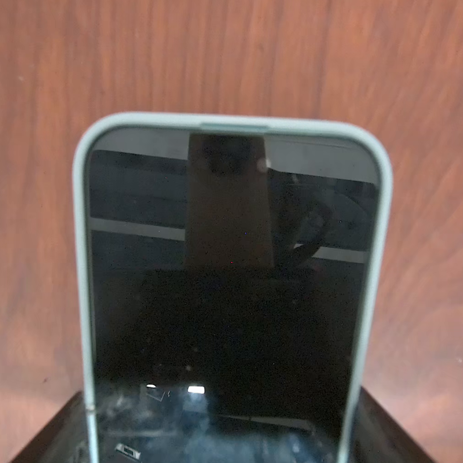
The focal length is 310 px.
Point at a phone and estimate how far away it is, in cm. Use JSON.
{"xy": [222, 357], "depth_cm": 8.1}
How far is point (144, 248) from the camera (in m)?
0.075
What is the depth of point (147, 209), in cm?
7.3
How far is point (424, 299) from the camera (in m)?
0.089
